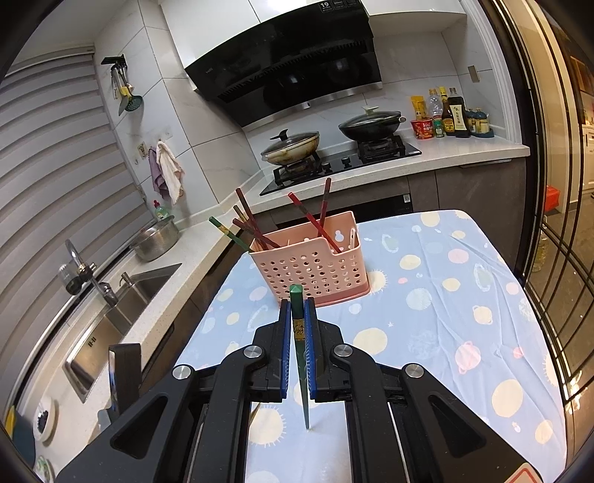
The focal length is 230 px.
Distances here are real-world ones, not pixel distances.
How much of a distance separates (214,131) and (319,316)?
1095 mm

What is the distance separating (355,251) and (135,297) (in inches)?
36.29

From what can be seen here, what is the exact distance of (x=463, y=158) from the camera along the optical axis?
66.3cm

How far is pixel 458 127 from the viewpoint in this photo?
826 millimetres

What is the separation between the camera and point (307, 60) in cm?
83.7

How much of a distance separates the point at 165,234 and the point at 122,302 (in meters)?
0.367

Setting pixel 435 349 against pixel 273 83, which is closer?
pixel 435 349

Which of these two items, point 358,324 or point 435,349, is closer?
point 435,349

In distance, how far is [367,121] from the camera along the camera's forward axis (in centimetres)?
86.9

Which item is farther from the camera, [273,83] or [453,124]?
[273,83]

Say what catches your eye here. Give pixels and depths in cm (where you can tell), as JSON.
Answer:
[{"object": "green chopstick", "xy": [300, 346]}, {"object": "range hood", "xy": [297, 67], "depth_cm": 89.8}]

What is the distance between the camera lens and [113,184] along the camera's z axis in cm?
88.0

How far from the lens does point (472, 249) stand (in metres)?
0.381

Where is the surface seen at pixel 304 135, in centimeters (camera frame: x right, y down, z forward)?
(3.2, -56.4, 104.3)

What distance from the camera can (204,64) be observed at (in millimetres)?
773

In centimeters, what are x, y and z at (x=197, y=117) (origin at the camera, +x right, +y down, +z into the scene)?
(-49.8, -65.1, 92.3)

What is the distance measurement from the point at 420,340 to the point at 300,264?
22.9cm

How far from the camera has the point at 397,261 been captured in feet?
1.476
